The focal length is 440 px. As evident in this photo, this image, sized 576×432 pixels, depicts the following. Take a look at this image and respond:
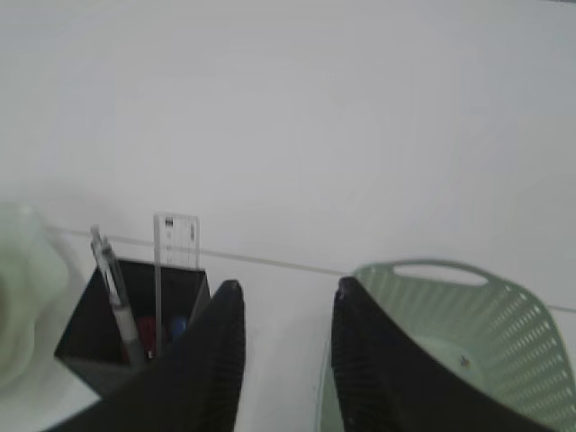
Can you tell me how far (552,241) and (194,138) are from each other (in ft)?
1.330

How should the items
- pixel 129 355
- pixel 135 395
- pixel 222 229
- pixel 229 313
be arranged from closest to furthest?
pixel 135 395, pixel 229 313, pixel 129 355, pixel 222 229

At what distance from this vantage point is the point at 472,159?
1.687 feet

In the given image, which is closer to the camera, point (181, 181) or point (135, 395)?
point (135, 395)

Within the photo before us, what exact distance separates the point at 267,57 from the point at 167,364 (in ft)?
2.026

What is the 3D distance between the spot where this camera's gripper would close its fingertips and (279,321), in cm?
28.0

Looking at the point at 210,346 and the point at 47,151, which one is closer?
the point at 210,346

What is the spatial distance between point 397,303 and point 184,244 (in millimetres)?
170

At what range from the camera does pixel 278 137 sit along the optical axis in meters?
0.539

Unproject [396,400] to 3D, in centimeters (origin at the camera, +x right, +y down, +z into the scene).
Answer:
(1.6, 3.0, 6.6)

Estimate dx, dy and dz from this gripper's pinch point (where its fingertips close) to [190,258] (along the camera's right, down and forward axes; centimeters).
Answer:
(-6.3, 1.3, 16.3)

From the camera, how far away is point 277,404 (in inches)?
13.64

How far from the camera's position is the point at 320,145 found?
20.86 inches

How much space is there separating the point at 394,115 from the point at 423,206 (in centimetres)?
14.7

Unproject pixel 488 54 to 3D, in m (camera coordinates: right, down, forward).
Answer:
(0.291, -0.211, 0.652)

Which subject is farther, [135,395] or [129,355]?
[129,355]

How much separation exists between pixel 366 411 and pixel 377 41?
0.665 metres

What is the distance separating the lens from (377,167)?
0.506m

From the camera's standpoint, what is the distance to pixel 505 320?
33.0 centimetres

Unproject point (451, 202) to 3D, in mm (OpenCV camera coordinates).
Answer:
(173, 5, 474)

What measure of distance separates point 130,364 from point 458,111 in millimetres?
475

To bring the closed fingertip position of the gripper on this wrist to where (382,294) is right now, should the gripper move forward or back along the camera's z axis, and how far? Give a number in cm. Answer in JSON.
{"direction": "forward", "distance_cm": 21.1}

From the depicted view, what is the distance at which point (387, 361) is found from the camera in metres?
0.079

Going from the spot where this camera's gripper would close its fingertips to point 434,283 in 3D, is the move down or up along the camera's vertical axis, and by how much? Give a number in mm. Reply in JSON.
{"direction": "down", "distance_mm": 37}

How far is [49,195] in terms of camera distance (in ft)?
1.559

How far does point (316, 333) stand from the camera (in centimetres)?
38.2

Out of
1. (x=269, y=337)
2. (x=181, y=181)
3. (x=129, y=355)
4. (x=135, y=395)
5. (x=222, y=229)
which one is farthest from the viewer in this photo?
(x=181, y=181)
